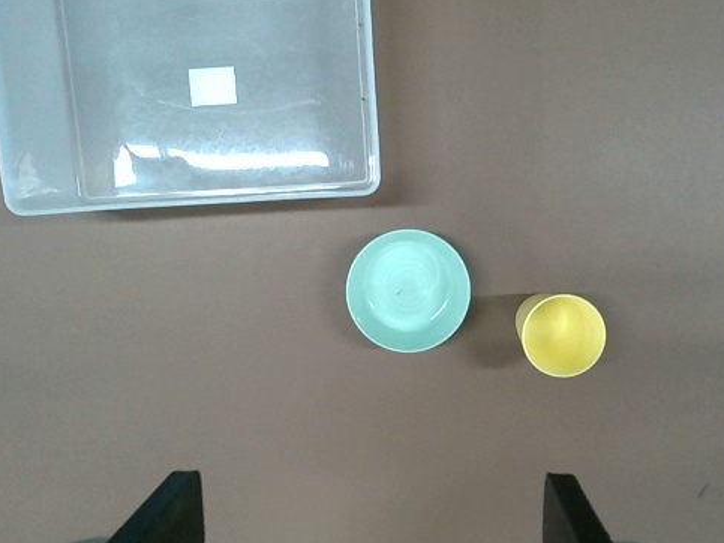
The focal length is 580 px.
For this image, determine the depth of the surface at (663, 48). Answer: The range from the camera to the surface at (663, 48) is 0.558 metres.
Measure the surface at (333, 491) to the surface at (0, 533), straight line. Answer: The distance of the surface at (333, 491) from the surface at (0, 533) is about 0.367 metres.
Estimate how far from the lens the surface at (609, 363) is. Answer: The camera is separated from the surface at (609, 363) by 0.593 metres.
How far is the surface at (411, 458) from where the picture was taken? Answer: From where the picture was taken, the surface at (411, 458) is about 0.617 metres away.
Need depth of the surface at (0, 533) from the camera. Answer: In camera coordinates, the surface at (0, 533) has a depth of 0.655 metres.
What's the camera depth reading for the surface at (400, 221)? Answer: Relative to the camera, the surface at (400, 221) sits at a depth of 0.595 metres.
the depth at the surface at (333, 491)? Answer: Measured from the camera, the surface at (333, 491) is 0.626 metres away.
